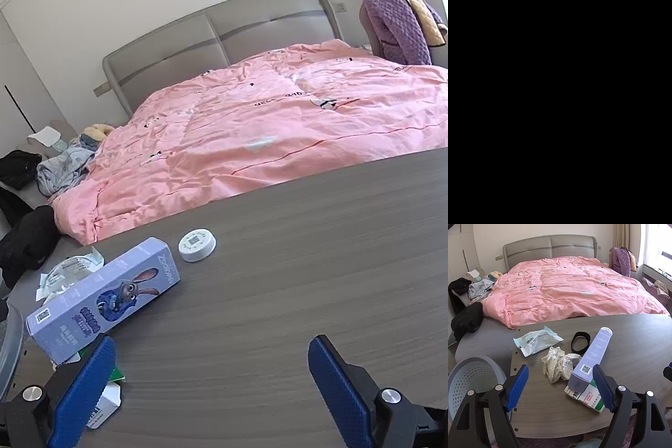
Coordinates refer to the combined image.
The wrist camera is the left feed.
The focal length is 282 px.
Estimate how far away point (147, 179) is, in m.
0.763
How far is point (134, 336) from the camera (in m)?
0.255
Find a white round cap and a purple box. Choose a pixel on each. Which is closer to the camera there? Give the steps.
White round cap: pixel (197, 243), depth ≈ 29.2 cm
Purple box: pixel (106, 300), depth ≈ 23.1 cm
Comparison: 23.1 < 29.2
Answer: purple box
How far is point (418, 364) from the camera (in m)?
0.137
